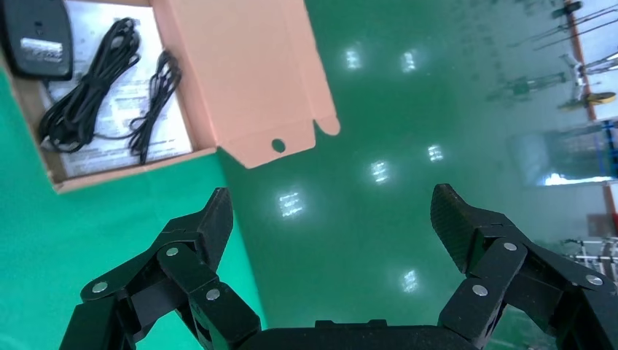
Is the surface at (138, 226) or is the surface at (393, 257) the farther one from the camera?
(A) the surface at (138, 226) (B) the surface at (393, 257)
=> B
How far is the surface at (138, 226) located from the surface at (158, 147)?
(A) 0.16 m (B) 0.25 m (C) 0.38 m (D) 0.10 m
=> D
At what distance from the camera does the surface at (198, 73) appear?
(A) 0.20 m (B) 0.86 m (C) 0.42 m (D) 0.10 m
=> C
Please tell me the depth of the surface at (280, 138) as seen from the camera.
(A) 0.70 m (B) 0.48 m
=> B
